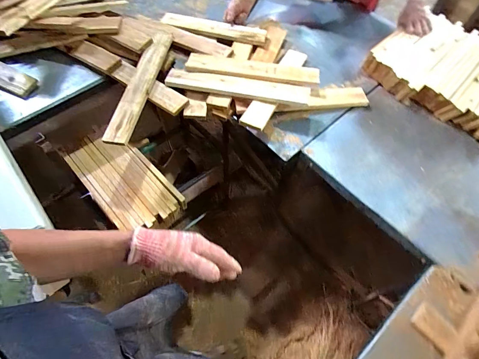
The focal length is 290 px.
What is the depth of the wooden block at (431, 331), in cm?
74.3
